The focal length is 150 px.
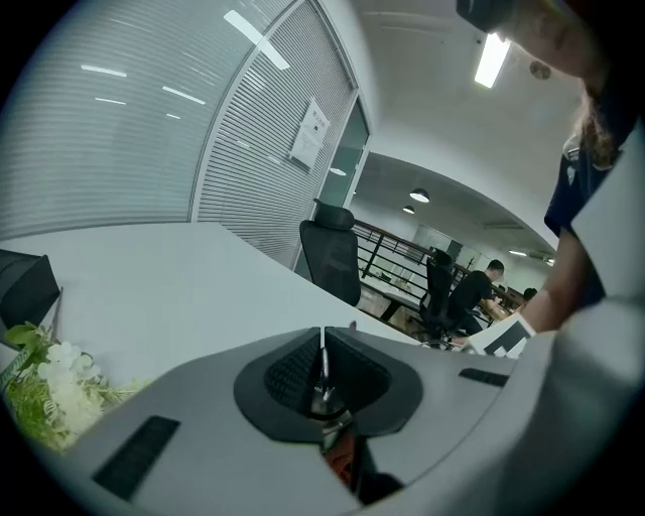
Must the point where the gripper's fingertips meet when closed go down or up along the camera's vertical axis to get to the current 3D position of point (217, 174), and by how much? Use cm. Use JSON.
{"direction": "up", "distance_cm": 43.7}

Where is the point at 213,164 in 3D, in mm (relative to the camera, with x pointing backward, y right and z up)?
(-555, -497, 416)

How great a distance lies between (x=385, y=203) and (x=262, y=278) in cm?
381.4

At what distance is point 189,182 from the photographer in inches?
20.00

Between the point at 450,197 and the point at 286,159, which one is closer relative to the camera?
the point at 286,159

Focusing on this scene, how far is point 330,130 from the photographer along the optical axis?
1122mm

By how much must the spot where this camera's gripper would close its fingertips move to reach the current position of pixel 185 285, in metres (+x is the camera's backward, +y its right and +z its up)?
(-0.149, -0.296, -0.013)

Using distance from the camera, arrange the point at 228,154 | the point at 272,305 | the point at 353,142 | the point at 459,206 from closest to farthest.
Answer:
the point at 272,305
the point at 228,154
the point at 353,142
the point at 459,206

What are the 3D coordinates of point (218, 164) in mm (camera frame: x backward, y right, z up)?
(-576, -484, 426)

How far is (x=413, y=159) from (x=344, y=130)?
1292mm

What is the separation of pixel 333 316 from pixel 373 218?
3711 mm

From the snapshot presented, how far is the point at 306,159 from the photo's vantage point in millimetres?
1065

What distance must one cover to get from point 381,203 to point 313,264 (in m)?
3.431

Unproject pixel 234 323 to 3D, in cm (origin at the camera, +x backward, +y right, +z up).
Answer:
(-23.9, -15.5, -12.3)

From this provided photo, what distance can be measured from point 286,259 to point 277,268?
1.024m

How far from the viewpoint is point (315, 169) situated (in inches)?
48.90

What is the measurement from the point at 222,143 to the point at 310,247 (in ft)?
2.192

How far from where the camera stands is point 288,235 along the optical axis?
1348 millimetres

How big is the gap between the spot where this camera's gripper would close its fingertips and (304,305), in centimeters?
26.4

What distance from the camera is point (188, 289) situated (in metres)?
0.254

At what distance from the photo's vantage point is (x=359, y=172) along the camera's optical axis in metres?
2.115

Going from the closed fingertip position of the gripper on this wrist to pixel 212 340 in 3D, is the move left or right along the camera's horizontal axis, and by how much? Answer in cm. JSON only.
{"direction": "left", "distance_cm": 17.8}

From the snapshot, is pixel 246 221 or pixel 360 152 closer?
pixel 246 221

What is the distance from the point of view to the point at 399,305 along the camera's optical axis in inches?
34.46

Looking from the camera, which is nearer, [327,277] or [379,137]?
[327,277]

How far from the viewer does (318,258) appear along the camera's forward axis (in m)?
0.800

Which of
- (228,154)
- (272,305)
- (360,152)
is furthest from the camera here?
(360,152)
